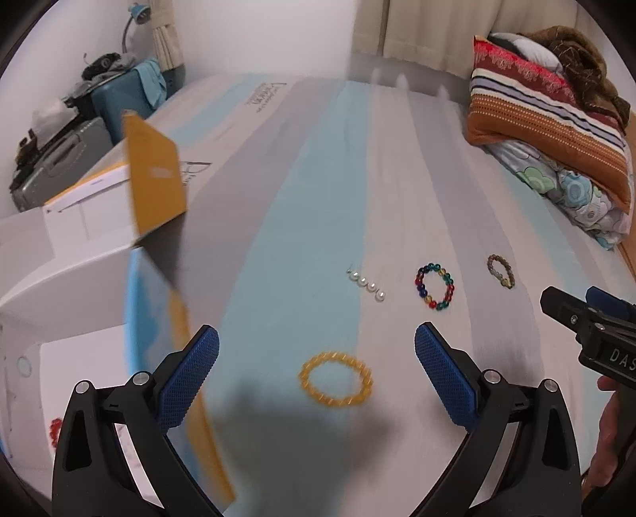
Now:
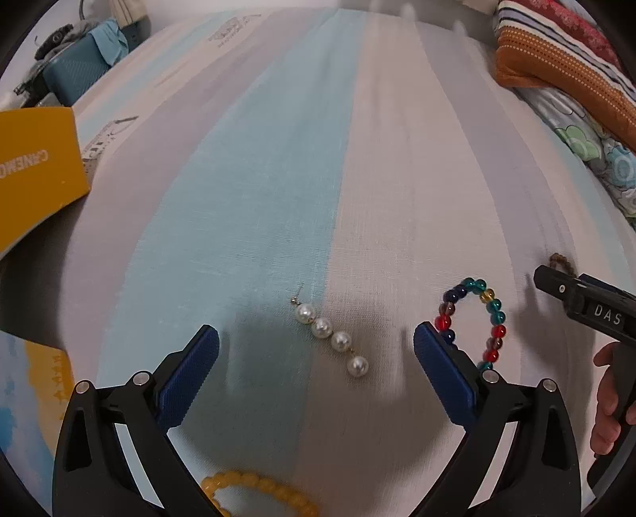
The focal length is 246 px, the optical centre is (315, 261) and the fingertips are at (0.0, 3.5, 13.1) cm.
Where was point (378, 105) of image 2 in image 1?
[382, 174]
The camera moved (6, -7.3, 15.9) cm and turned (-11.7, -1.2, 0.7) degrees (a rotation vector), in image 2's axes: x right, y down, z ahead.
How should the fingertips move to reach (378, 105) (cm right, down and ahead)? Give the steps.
Same point in image 1: (382, 174)
Lens distortion: too large to triangulate
Depth by eye ≈ 24.3 cm
Right of the camera ≈ 7.5 cm
Down from the camera ≈ -18.7 cm
From the fingertips = (right, down, depth) − fingertips = (7.5, -18.7, 24.3) − (0.0, 3.5, 13.1) = (7.5, -22.2, 11.2) cm
Between the fingers? no
